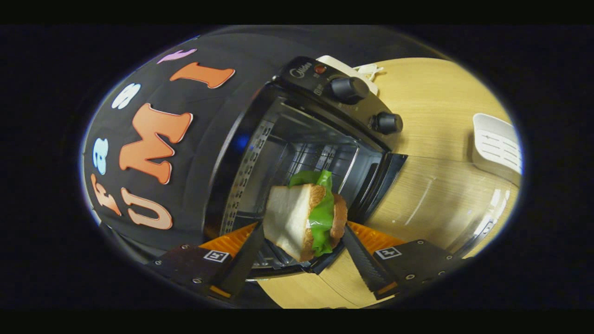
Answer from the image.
the spot at pixel (333, 99) depth	11.3 centimetres
measured depth of the spot at pixel (377, 258)	7.0 centimetres
nearer the camera, the spot at pixel (236, 88) or the spot at pixel (323, 223)	the spot at pixel (323, 223)
